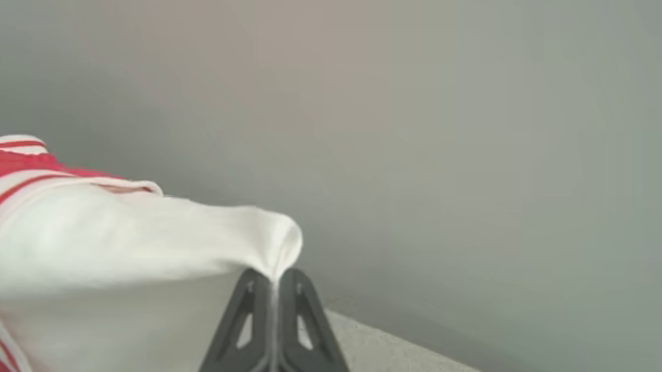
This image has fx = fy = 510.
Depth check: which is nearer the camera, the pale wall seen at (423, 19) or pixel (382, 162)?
the pale wall seen at (423, 19)
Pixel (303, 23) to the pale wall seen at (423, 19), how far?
8.3 cm
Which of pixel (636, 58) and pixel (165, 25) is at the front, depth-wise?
pixel (636, 58)
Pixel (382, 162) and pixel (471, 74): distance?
9.8 cm
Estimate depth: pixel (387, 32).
35.9 cm
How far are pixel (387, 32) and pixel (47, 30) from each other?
31.0 cm
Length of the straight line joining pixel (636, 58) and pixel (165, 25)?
32.2 cm
